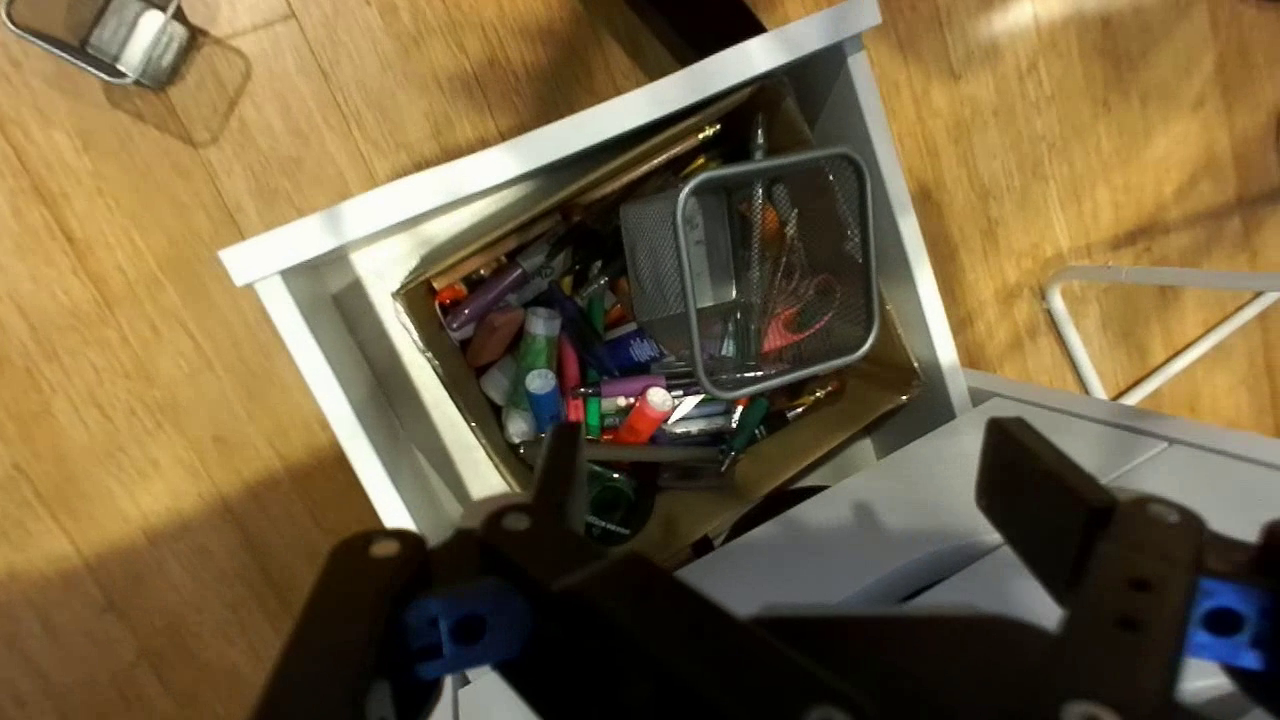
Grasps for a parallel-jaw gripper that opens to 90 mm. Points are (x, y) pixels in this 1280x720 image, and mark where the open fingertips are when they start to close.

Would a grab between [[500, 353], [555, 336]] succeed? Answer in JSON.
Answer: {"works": false, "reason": "misses"}

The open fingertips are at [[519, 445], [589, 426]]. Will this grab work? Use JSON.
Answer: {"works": false, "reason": "misses"}

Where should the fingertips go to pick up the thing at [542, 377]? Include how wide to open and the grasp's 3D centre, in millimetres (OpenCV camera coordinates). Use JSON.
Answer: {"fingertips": [[507, 403], [578, 382]], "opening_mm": 40, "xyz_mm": [-55, 15, 398]}

